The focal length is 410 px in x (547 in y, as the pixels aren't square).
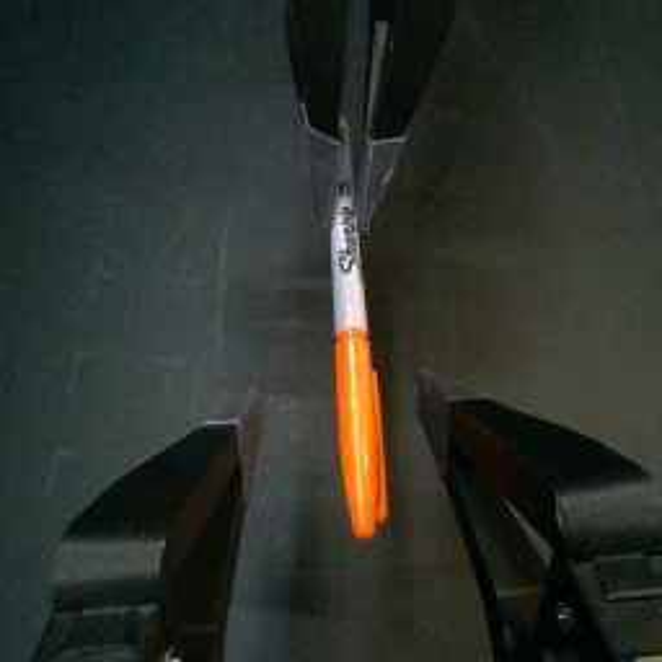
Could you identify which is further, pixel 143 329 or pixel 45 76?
pixel 45 76

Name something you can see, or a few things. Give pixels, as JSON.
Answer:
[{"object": "cap", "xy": [360, 448]}]

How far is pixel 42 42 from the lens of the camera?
10.74 inches

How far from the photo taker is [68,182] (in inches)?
9.51

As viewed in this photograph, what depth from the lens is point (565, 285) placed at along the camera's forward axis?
0.241 m

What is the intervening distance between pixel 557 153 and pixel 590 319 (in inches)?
3.62

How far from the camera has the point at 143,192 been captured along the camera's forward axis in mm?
242

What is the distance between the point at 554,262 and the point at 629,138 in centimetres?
10.5

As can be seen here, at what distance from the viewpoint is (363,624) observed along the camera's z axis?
18.3 centimetres

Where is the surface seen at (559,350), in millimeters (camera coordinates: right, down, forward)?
(130, 6, 228)

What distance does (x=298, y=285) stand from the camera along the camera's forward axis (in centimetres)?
23.0

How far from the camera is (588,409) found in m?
0.219

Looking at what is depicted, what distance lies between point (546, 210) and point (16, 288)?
31.5 centimetres

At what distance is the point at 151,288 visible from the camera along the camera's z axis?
0.735 feet

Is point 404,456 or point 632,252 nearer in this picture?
point 404,456

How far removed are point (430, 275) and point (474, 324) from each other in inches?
1.28

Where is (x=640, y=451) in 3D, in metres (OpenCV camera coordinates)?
(0.166, 0.046, 0.214)
